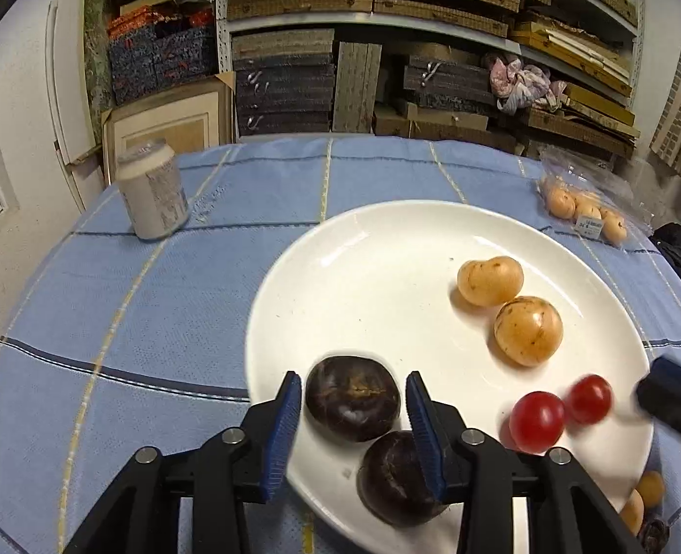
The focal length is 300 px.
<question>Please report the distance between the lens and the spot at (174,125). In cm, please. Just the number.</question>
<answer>94.7</answer>
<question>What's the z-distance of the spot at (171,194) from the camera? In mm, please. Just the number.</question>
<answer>248</answer>
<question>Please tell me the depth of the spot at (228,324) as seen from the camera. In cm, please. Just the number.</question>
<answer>18.8</answer>
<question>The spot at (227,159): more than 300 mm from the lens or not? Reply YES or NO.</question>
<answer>YES</answer>
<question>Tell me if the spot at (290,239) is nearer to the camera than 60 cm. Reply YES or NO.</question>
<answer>YES</answer>
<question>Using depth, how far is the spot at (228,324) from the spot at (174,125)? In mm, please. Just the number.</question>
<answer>1145</answer>
